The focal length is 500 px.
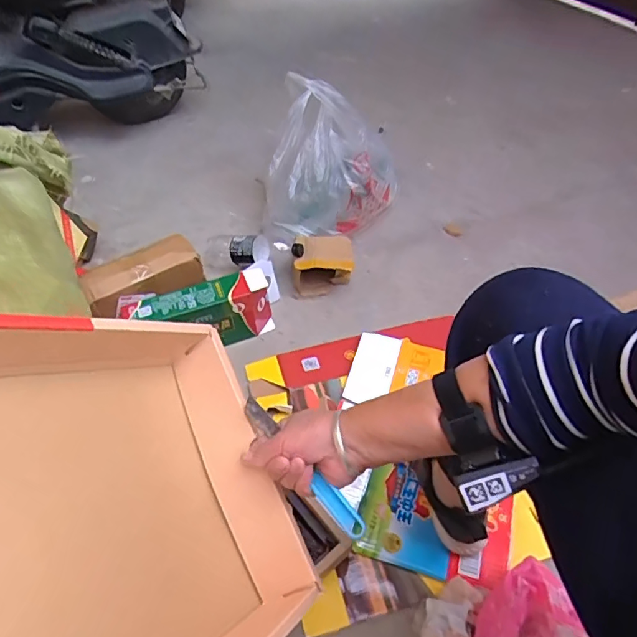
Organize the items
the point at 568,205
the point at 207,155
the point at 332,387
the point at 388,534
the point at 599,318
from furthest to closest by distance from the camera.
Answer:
1. the point at 207,155
2. the point at 568,205
3. the point at 332,387
4. the point at 388,534
5. the point at 599,318

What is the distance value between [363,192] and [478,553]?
32.84 inches

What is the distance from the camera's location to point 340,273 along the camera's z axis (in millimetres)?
1174

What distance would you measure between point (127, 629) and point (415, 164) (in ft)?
4.63

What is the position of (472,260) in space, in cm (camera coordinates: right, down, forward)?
(38.7, -14.6, 125.2)

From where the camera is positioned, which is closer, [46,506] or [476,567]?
[46,506]

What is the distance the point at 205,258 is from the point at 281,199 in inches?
9.78

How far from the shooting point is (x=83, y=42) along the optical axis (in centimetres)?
160.5

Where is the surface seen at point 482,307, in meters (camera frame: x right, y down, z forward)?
(0.160, -0.011, 0.486)

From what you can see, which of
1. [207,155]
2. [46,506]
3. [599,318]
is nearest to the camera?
[599,318]

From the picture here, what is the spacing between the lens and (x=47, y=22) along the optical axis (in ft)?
5.10

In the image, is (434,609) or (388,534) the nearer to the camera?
(434,609)

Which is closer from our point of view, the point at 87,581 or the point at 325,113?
the point at 87,581

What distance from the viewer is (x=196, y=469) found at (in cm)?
53.2

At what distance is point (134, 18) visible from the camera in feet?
5.50

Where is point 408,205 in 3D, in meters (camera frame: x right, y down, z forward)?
(0.246, -0.311, 1.365)

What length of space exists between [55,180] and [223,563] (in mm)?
754

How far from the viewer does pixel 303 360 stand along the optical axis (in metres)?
1.05

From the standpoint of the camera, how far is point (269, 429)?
0.52 meters

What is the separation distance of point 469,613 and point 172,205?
3.908 ft

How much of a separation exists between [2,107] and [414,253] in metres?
1.44

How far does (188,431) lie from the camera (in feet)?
1.82

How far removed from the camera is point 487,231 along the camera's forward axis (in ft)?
4.34
